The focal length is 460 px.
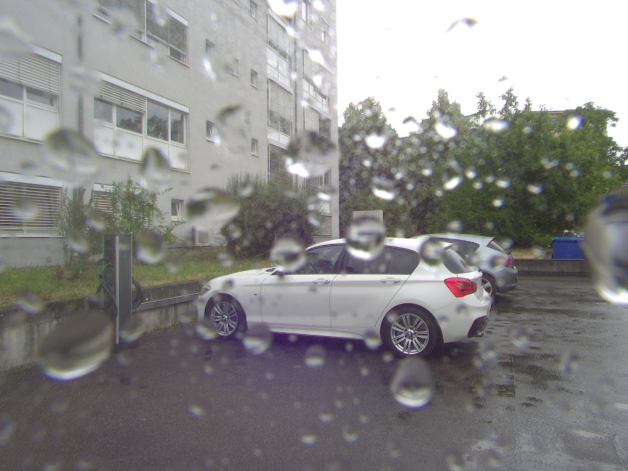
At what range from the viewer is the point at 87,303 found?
6.08 m

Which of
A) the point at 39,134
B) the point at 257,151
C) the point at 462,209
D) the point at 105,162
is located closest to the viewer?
the point at 39,134

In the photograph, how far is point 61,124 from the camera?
12071 millimetres

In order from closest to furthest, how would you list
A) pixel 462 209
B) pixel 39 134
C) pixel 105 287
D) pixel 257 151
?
pixel 105 287, pixel 39 134, pixel 257 151, pixel 462 209

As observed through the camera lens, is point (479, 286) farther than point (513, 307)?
No

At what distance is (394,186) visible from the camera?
41.2 meters

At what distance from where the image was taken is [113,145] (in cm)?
1368

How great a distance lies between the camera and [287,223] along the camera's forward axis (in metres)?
13.6

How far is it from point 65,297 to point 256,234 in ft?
23.7

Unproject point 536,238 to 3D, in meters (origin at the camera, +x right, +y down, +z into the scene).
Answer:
(10.70, 0.12, 21.62)

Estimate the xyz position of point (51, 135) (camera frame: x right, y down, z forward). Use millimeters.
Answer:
(-6672, -2453, 11840)

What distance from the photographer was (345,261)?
19.5ft

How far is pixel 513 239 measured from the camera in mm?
22912

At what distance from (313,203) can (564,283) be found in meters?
7.87

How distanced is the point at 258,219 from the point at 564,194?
1689cm

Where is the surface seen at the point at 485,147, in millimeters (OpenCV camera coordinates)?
(9721, -4779, 25564)

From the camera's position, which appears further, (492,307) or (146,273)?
(146,273)

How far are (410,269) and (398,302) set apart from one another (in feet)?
1.37

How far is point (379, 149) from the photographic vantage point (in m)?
39.2

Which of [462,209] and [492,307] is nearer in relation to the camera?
[492,307]

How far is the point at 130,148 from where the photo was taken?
46.9 ft

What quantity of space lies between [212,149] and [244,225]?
6103 millimetres

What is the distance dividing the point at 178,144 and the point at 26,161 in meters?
5.88
